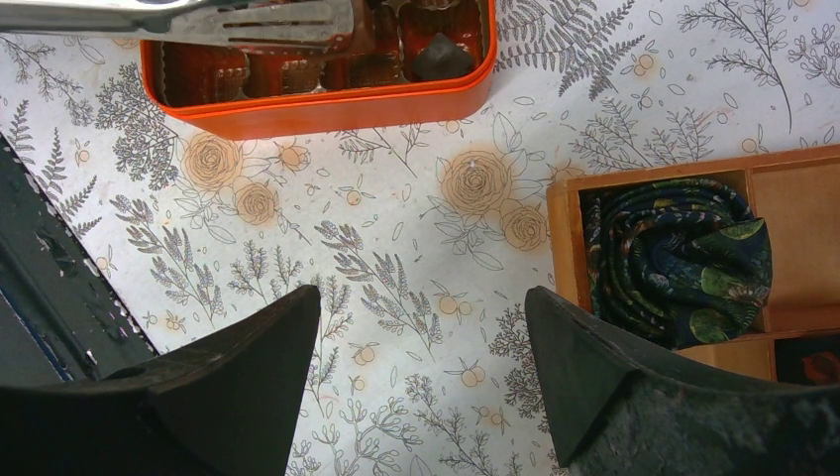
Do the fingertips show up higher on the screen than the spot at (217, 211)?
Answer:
no
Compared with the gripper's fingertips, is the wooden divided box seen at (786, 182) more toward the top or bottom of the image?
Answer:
top
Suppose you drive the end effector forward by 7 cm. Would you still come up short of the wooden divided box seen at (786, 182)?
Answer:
yes
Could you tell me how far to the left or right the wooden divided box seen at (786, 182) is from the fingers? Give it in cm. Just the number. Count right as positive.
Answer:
21.2
